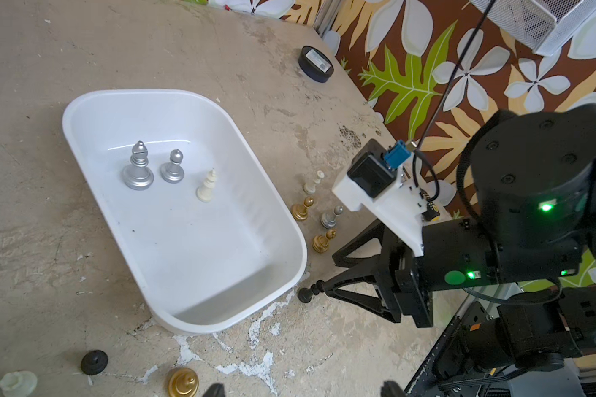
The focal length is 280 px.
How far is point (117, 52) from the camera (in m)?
0.387
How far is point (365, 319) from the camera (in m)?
0.394
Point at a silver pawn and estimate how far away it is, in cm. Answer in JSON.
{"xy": [171, 169], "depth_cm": 33.1}
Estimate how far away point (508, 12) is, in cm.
51.8
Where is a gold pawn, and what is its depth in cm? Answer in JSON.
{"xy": [320, 245], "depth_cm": 39.8}
